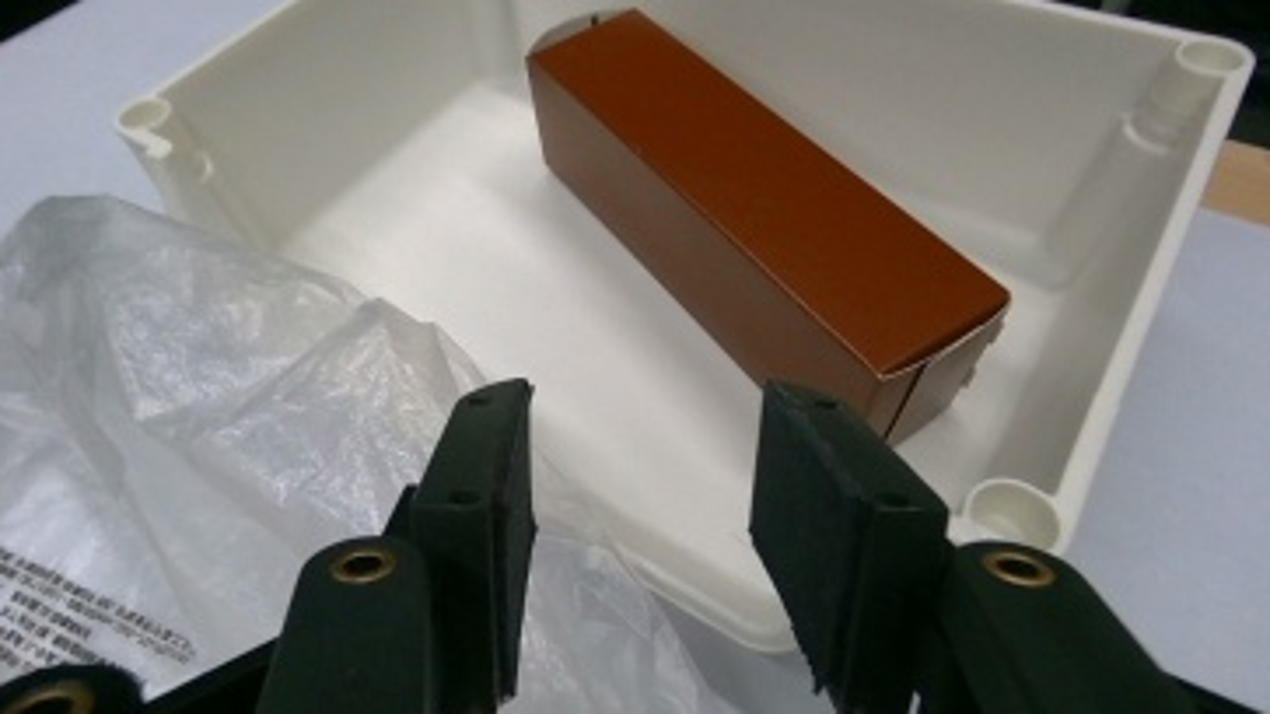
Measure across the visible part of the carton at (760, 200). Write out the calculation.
Physical size: about 6.7 cm
Endpoints: (682, 304), (807, 139)
Size in the image = sqrt((807 - 682)^2 + (304 - 139)^2) = 207 px
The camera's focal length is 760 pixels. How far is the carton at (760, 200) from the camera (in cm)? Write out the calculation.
Depth = focal length * physical size / size in the image = 760 * 6.7 / 207 = 24.6 cm
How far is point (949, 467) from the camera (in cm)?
23.7
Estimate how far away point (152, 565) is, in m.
0.24
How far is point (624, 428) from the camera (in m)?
0.26
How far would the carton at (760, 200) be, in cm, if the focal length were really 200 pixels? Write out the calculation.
Depth = focal length * physical size / size in the image = 200 * 6.7 / 207 = 6.5 cm
